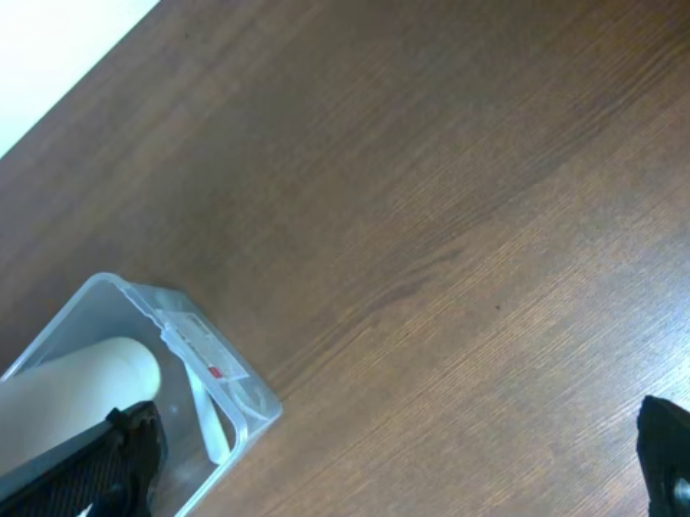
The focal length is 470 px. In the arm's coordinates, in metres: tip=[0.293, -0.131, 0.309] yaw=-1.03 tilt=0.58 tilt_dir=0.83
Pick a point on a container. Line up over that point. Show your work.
Container: at (222, 381)
Where the gripper would land: (457, 342)
Gap right in the image ≈ -0.177 m
Gap up in the image ≈ -0.029 m
Image right, in the arm's axes = (cos(yaw), sin(yaw)) = (cos(-1.03), sin(-1.03)) = (0.515, -0.857)
Image up, in the arm's axes = (-sin(yaw), cos(yaw)) = (0.857, 0.515)
Move = gap right × image right + gap up × image up = -0.177 × (0.515, -0.857) + (-0.029) × (0.857, 0.515) = (-0.116, 0.137) m
Goal = tip + move = (0.293, -0.131) + (-0.116, 0.137) = (0.177, 0.006) m
Length of the move = √((-0.116)² + 0.137²) = 0.180 m
Lined up to begin with (within 0.02 m)? 0.180 ≥ 0.02, so no
